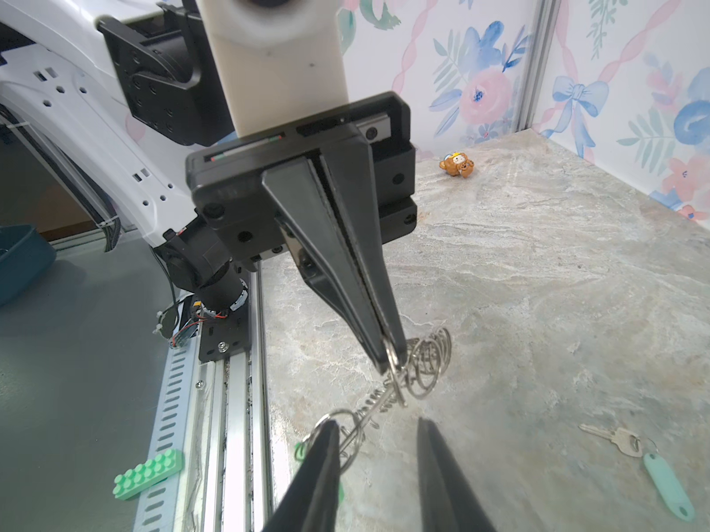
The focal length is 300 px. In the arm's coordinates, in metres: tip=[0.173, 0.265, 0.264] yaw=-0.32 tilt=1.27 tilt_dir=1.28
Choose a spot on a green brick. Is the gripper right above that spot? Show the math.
Green brick: at (151, 471)
Spot straight below the gripper: below the picture
Offset right in the picture: about -0.267 m
Offset up in the picture: about 0.050 m
Picture right, in the arm's axes = (cos(yaw), sin(yaw)) = (cos(-0.32), sin(-0.32)) = (0.949, -0.315)
Picture up, in the arm's axes = (-sin(yaw), cos(yaw)) = (0.315, 0.949)
Move = offset right * picture right + offset up * picture up = -0.267 * (0.949, -0.315) + 0.050 * (0.315, 0.949) = (-0.238, 0.132) m
Target = tip + move = (0.173, 0.265) + (-0.238, 0.132) = (-0.065, 0.397) m
Distance to move = sqrt((-0.238)^2 + 0.132^2) = 0.272 m
Lined up (within 0.02 m)? 0.272 >= 0.02, so no
